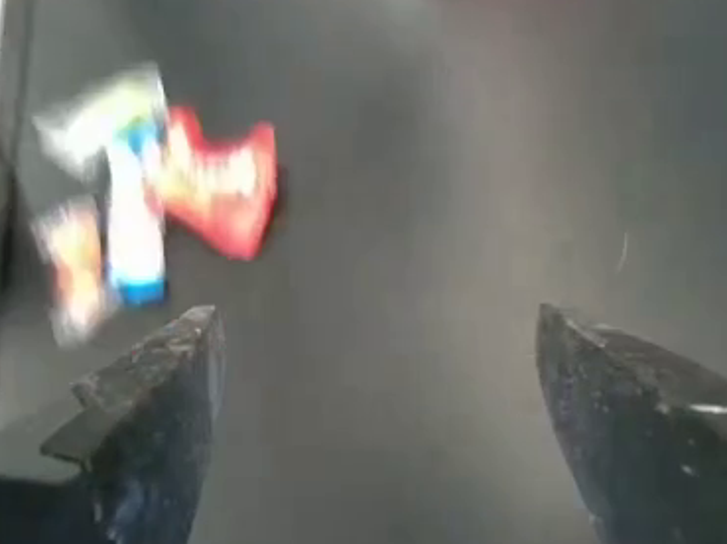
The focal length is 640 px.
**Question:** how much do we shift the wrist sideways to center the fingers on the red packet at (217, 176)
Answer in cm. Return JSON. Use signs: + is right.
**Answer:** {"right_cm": -6.4}

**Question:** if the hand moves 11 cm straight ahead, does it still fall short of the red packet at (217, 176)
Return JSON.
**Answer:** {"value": true}

